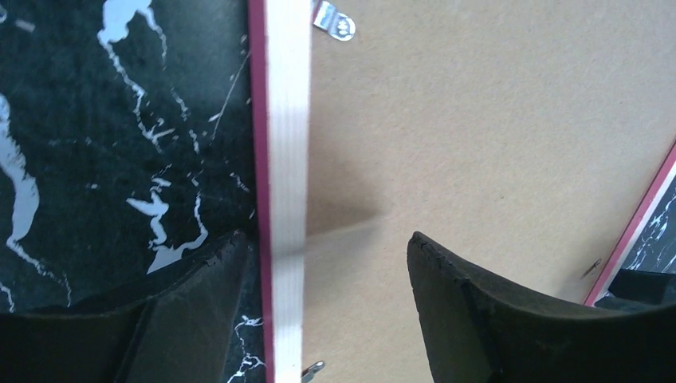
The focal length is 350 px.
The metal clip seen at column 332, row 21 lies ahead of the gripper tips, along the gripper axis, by 3.9 centimetres.
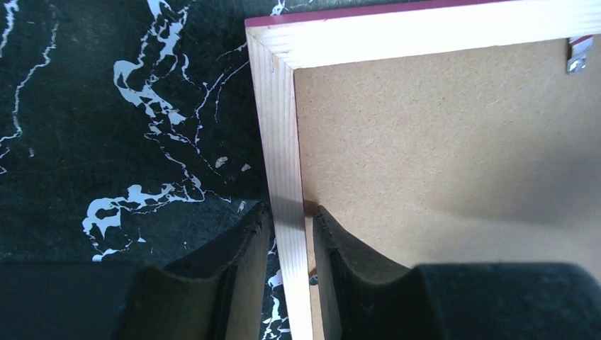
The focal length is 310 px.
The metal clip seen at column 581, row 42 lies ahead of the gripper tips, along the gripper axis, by 3.9 centimetres.
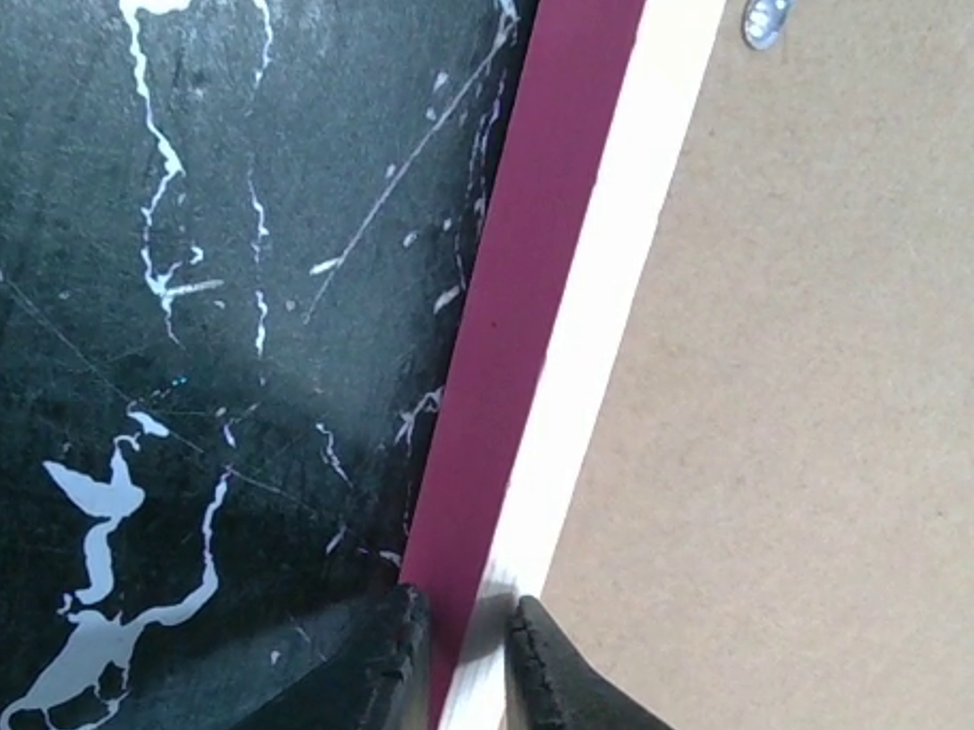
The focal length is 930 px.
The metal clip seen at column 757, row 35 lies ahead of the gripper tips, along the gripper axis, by 5.5 centimetres.
